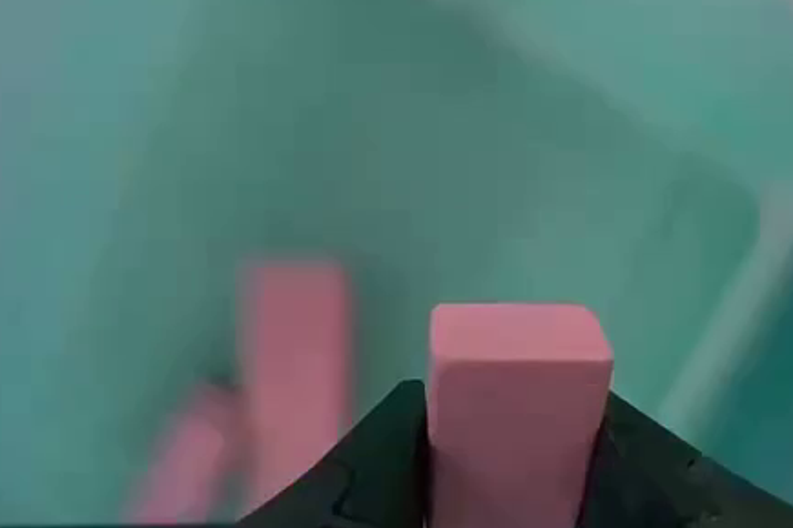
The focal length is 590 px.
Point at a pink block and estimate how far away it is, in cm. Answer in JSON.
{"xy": [522, 357], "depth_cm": 7.6}
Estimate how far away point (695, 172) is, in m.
0.170
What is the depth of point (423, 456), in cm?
8.7
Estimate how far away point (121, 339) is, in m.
0.153
